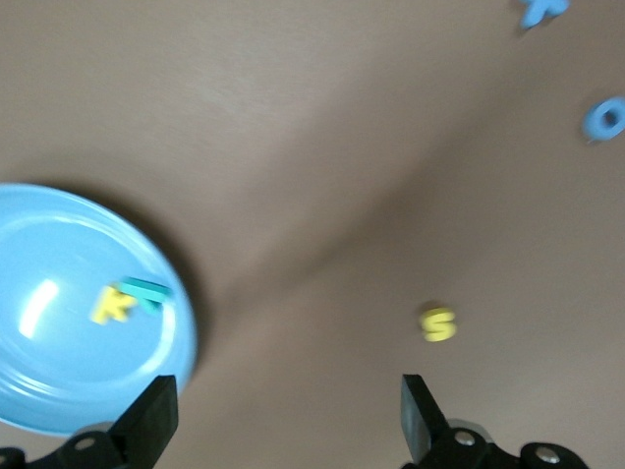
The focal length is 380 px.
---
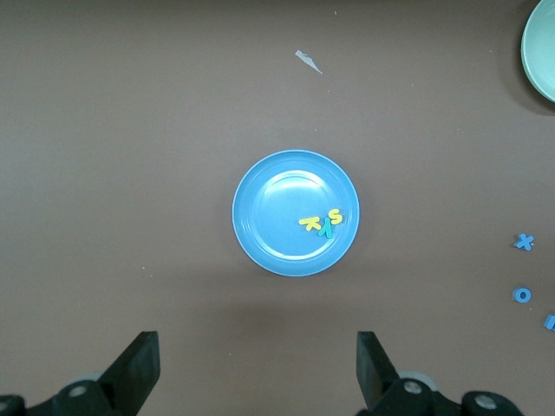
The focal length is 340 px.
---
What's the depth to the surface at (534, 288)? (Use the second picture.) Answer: 55.3 centimeters
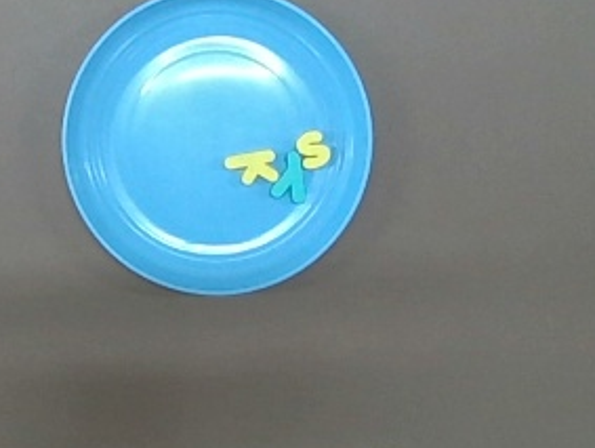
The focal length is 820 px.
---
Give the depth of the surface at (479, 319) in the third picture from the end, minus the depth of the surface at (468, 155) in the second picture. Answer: -25.2 centimeters
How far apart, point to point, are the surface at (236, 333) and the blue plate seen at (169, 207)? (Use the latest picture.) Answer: 9.8 centimeters
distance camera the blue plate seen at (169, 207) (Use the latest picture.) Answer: 53.5 centimeters
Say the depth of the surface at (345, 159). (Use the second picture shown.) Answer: 54.5 centimeters
